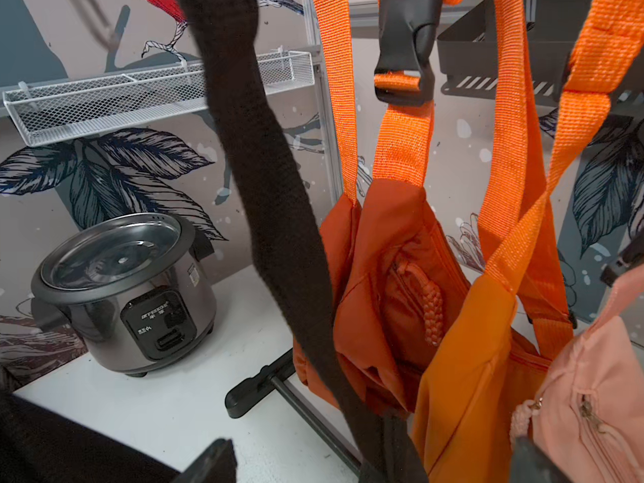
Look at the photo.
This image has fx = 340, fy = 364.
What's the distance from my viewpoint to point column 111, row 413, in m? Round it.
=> The depth is 0.53 m.
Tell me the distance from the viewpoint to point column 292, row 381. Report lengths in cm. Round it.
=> Approximately 51 cm.
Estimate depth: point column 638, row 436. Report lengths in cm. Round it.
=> It's roughly 22 cm from the lens.
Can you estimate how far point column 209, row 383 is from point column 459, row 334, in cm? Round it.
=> Around 44 cm.
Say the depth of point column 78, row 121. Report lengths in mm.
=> It's roughly 560 mm from the lens.
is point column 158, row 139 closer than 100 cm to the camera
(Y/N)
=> Y
